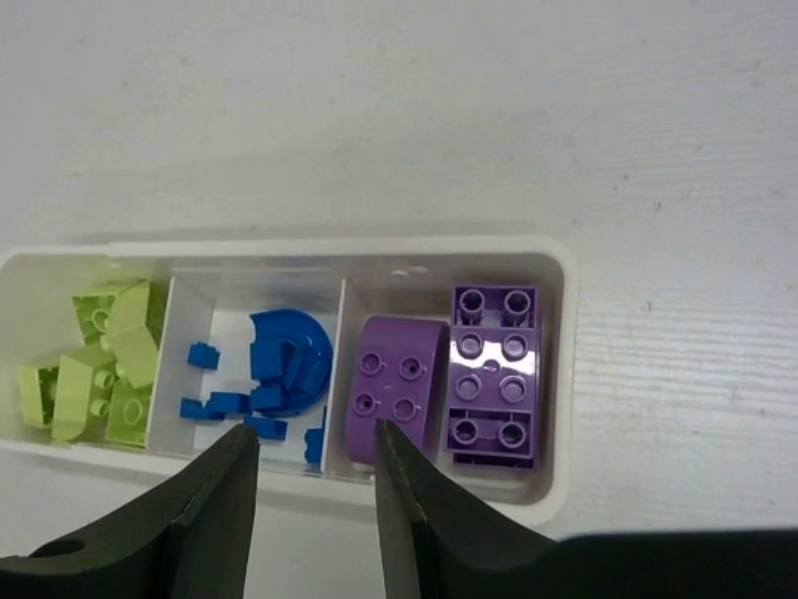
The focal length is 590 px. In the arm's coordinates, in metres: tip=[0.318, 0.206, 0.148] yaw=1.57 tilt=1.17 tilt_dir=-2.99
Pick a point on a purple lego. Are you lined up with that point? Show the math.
Purple lego: at (402, 351)
Where the gripper would land if lowered straight down: (420, 470)
Error right in the picture ≈ 0.006 m, after correcting for the viewing angle (in raw pixels, the point is left of the landing spot)
Error up in the picture ≈ 0.042 m
Picture right, in the arm's axes = (cos(yaw), sin(yaw)) = (cos(1.57), sin(1.57)) = (0.001, 1.000)
Picture up, in the arm's axes = (-sin(yaw), cos(yaw)) = (-1.000, 0.001)
Move = error right * picture right + error up * picture up = 0.006 * (0.001, 1.000) + 0.042 * (-1.000, 0.001) = (-0.042, 0.006) m
Goal = tip + move = (0.318, 0.206) + (-0.042, 0.006) = (0.276, 0.212) m
Distance to move = sqrt((-0.042)^2 + 0.006^2) = 0.042 m
Lined up (within 0.02 m)? 0.042 >= 0.02, so no
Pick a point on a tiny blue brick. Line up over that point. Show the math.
Tiny blue brick: at (203, 355)
Where the gripper would land if lowered straight down: (420, 470)
Error right in the picture ≈ -0.101 m
Error up in the picture ≈ 0.059 m
Picture right, in the arm's axes = (cos(yaw), sin(yaw)) = (cos(1.57), sin(1.57)) = (0.001, 1.000)
Picture up, in the arm's axes = (-sin(yaw), cos(yaw)) = (-1.000, 0.001)
Move = error right * picture right + error up * picture up = -0.101 * (0.001, 1.000) + 0.059 * (-1.000, 0.001) = (-0.059, -0.101) m
Goal = tip + move = (0.318, 0.206) + (-0.059, -0.101) = (0.259, 0.105) m
Distance to move = sqrt((-0.059)^2 + (-0.101)^2) = 0.117 m
Lined up to begin with (within 0.02 m)? 0.117 >= 0.02, so no
